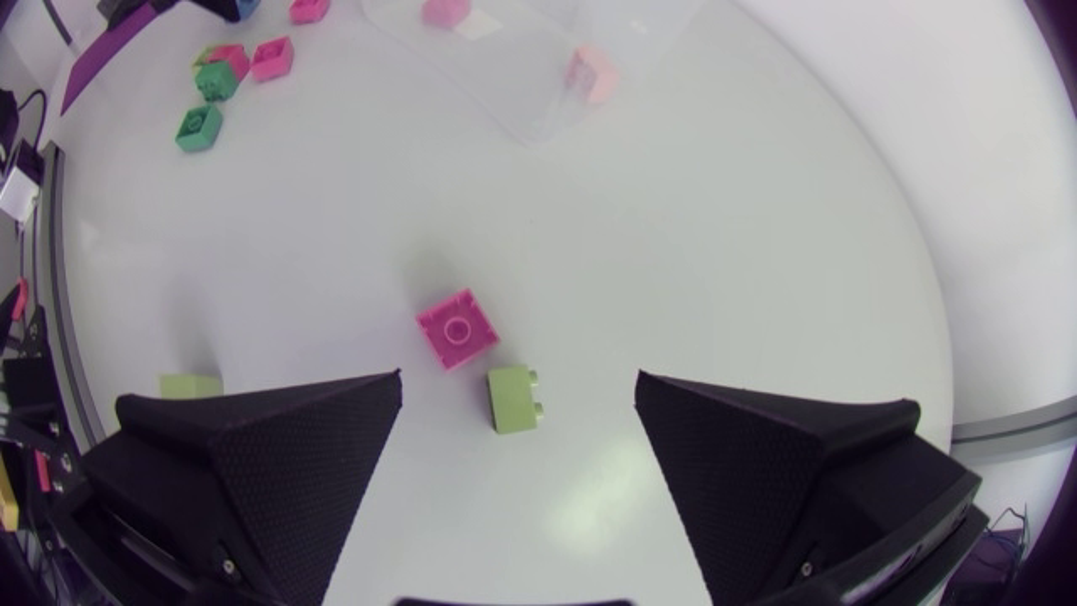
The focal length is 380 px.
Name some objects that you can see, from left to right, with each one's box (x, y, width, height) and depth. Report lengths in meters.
- pink toy brick: [205, 44, 46, 38], 0.211 m
- pink toy brick: [251, 37, 43, 45], 0.219 m
- clear plastic container: [362, 0, 343, 143], 0.272 m
- pink toy brick: [416, 290, 84, 80], 0.189 m
- light green toy brick: [488, 365, 56, 69], 0.170 m
- pink toy brick: [567, 45, 52, 59], 0.278 m

